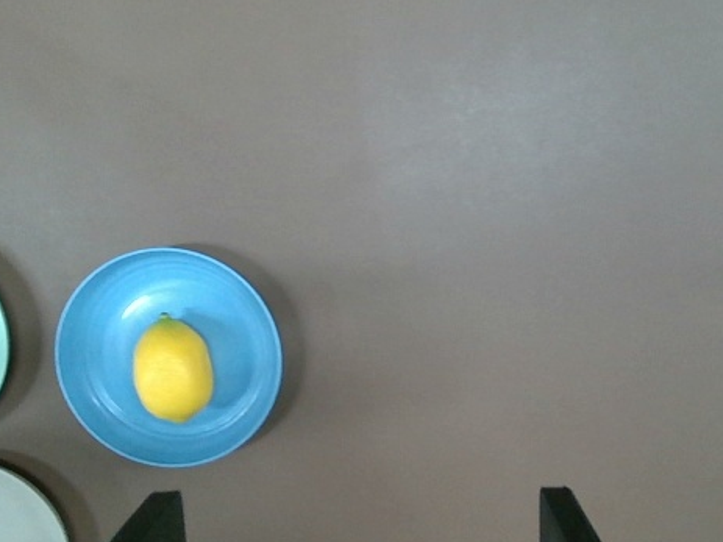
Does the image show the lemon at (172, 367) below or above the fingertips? The lemon at (172, 367) appears above the fingertips in the image.
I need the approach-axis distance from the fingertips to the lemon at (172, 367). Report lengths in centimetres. It's 32.1 cm.
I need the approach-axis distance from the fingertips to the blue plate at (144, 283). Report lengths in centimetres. It's 37.3 cm.
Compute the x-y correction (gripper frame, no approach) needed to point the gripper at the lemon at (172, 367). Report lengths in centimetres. Go 17.3 cm left and 5.0 cm down.
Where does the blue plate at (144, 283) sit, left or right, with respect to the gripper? Looks like left.
